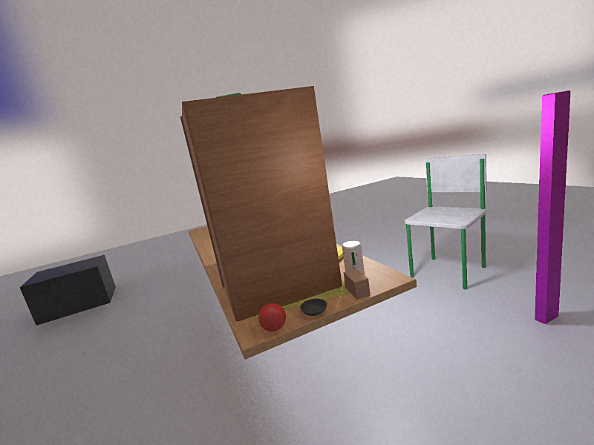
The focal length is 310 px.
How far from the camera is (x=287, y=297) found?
38.63 inches

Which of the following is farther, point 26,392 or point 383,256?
point 383,256

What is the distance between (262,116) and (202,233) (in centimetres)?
138.6

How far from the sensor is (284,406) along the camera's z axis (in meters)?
1.428

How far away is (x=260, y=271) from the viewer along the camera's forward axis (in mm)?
934

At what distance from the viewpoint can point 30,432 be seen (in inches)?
60.18

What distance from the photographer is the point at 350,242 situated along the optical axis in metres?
1.082

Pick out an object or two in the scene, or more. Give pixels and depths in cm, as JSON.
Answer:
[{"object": "can", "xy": [353, 256], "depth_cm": 104.8}, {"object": "bowl", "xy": [313, 307], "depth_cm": 93.8}, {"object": "box", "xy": [356, 284], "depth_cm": 93.5}]

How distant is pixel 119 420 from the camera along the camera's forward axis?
151.1 cm

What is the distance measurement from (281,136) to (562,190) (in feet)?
4.833

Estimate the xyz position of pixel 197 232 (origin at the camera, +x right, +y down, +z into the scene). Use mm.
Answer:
(-681, 69, 2138)

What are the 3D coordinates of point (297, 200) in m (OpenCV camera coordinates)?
(0.001, -0.066, 0.931)

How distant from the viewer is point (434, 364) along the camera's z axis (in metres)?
1.518

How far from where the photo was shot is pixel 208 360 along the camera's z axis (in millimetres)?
1842

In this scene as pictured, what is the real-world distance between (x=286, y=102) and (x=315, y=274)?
52.4cm

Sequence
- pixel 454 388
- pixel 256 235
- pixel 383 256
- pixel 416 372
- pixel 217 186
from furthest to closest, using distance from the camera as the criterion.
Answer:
pixel 383 256
pixel 416 372
pixel 454 388
pixel 256 235
pixel 217 186

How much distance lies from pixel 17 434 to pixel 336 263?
1834mm

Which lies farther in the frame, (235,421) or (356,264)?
(235,421)
